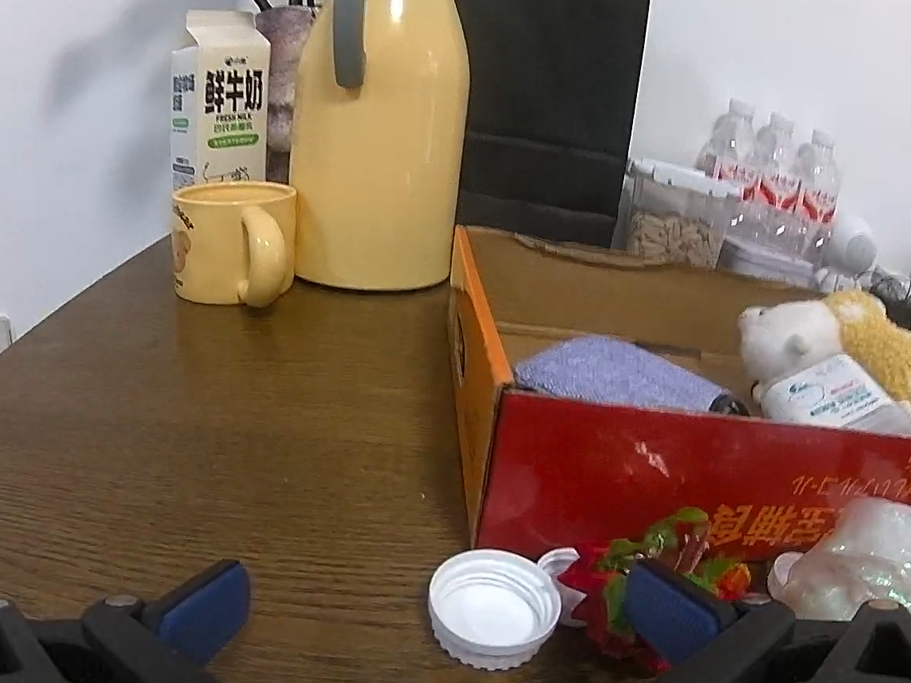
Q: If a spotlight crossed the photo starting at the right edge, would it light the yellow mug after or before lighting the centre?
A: After.
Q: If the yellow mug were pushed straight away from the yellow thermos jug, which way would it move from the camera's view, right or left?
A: Left.
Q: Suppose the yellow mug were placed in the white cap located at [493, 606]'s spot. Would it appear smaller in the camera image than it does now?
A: No.
